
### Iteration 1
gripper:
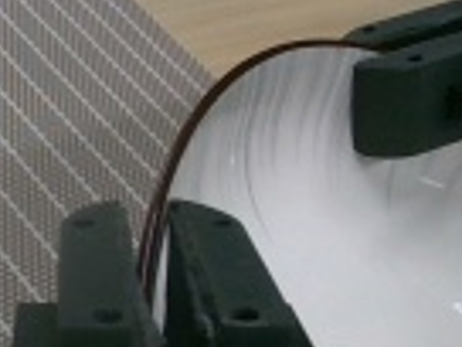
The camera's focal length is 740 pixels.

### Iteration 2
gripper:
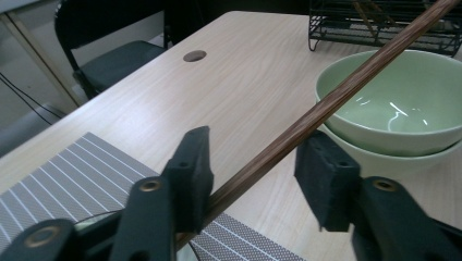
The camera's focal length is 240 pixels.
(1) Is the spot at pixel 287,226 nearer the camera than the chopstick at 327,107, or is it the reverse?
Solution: chopstick at 327,107
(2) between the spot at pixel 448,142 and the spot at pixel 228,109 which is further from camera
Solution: spot at pixel 228,109
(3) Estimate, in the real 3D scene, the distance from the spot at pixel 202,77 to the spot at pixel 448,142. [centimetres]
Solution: 34.5
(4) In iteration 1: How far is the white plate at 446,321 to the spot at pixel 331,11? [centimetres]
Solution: 21.5
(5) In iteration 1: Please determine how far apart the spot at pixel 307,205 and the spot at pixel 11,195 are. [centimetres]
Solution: 7.9
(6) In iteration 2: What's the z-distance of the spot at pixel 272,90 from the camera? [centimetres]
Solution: 36.4
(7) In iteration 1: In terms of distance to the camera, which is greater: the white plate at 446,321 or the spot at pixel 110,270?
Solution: white plate at 446,321
